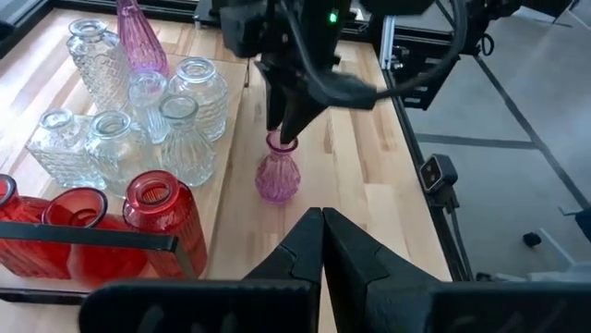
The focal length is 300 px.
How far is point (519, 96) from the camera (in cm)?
230.5
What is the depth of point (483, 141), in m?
1.90
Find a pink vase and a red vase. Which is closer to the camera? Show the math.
Pink vase: pixel (278, 178), depth ~ 38.2 cm
Red vase: pixel (161, 212), depth ~ 21.1 cm
Depths: 21.1 < 38.2
Closer: red vase
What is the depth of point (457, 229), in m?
0.41
